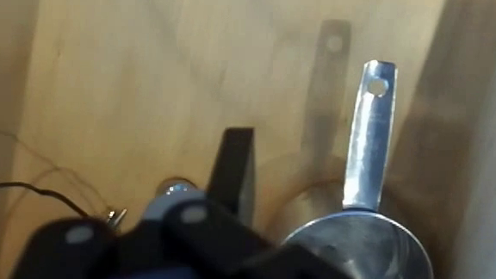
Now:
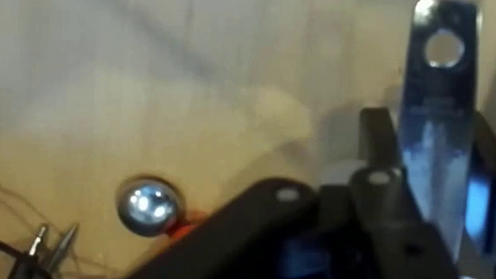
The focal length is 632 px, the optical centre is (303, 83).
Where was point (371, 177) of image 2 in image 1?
on the gripper
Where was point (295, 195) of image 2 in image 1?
on the gripper
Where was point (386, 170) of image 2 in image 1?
on the gripper
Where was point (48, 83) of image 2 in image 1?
[126, 110]
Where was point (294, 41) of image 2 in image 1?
[285, 93]
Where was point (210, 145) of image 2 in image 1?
hidden
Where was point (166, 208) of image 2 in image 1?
hidden
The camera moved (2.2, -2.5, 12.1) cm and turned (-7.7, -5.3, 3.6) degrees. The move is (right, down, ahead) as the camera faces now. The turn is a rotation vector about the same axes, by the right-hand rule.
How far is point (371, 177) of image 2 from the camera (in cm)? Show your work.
In image 1: it moves with the camera, so can't triangulate
Estimated depth ≈ 12.7 cm
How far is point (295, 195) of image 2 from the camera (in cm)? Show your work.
In image 1: it moves with the camera, so can't triangulate
Estimated depth ≈ 11.9 cm
